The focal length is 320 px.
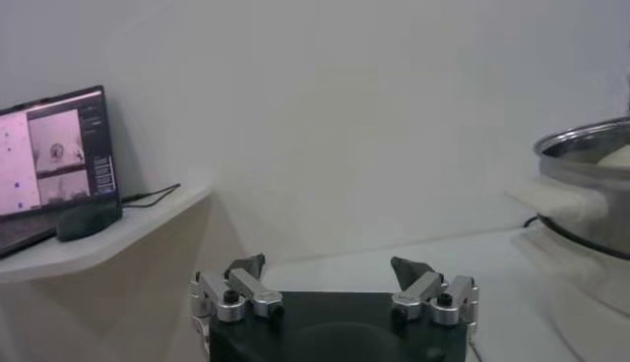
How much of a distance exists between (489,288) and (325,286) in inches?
10.47

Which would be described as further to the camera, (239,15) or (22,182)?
(22,182)

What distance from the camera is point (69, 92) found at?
0.714 m

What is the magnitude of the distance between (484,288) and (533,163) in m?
0.277

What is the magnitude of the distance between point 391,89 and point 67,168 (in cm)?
69.6

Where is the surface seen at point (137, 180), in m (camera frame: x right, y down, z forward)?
(-0.409, -0.004, 0.734)

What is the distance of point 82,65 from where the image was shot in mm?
696

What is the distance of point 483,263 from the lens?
53.6cm

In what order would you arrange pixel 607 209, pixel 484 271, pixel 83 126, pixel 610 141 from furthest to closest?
pixel 83 126 > pixel 484 271 > pixel 610 141 > pixel 607 209

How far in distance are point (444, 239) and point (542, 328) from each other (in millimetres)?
271

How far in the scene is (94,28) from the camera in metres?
0.672

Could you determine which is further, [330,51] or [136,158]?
[136,158]

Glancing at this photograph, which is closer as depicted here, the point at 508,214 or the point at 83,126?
the point at 508,214

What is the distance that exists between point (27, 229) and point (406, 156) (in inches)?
27.25

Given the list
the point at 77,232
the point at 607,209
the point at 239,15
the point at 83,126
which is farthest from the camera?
the point at 83,126

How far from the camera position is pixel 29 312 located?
855 mm

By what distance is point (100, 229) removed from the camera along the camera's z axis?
19.05 inches

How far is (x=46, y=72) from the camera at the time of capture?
2.336 feet

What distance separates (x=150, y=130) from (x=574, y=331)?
77.6cm

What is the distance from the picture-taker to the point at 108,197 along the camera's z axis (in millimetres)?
667

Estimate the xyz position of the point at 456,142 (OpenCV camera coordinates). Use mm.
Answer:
(264, -76, 611)

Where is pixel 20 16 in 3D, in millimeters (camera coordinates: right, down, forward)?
(-636, -356, 691)

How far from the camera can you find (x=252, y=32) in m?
0.625
